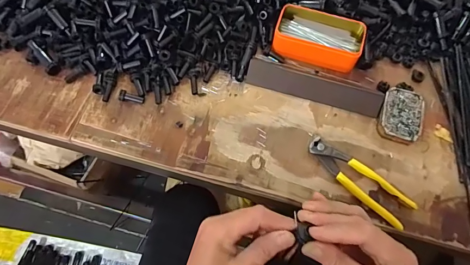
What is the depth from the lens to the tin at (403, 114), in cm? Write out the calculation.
Edges: (409, 90), (396, 140)
Real size parallel to the image plane ~ 8.1 cm
Apparent size = sqrt((409 - 396)**2 + (140 - 90)**2) = 52 px
Focal length ~ 350 px
Distance = focal length * real size / apparent size = 350 * 8.1 / 52 = 54.5 cm
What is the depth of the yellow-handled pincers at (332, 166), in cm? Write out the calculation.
Edges: (318, 135), (414, 209)
Real size parallel to the image plane ~ 17.6 cm
Apparent size = sqrt((414 - 318)**2 + (209 - 135)**2) = 121 px
Distance = focal length * real size / apparent size = 350 * 17.6 / 121 = 50.9 cm
